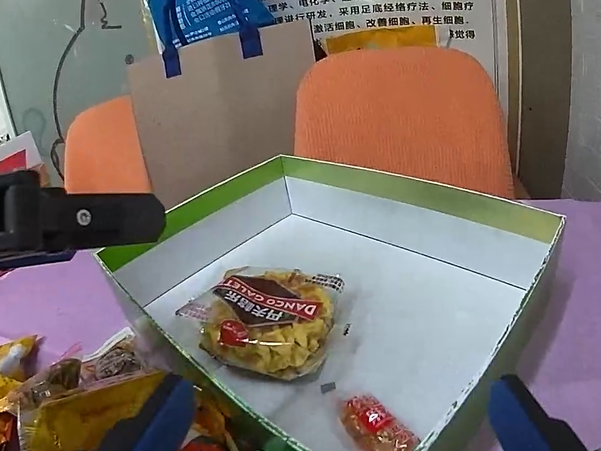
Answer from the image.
Q1. Judging by the photo, is the green box @ (446, 272) more to the left or more to the right than the cracker packet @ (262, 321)?
A1. Right.

Q2. is the cracker packet less than 60 millimetres across
A2. Nope.

